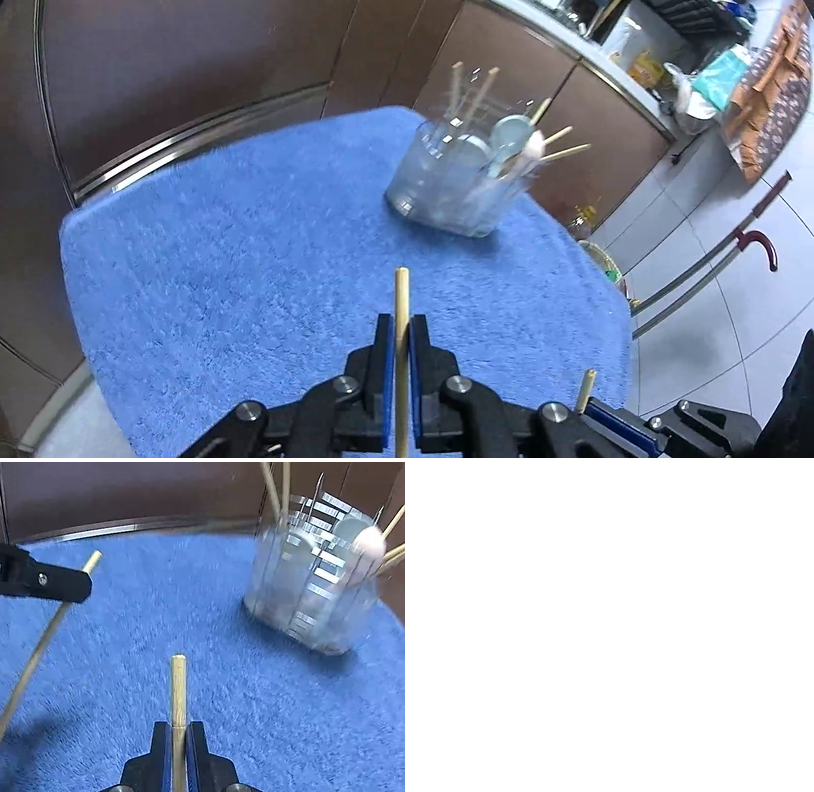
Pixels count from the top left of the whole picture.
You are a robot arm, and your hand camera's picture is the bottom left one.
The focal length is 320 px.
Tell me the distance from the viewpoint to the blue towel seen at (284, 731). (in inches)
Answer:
~10.3 in.
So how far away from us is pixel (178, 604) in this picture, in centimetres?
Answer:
~36.0 cm.
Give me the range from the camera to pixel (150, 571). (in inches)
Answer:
~15.7 in.
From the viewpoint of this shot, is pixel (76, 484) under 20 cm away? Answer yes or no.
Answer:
No.
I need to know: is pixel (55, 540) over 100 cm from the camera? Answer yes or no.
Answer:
No.
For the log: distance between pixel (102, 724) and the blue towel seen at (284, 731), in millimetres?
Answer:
~157 mm.
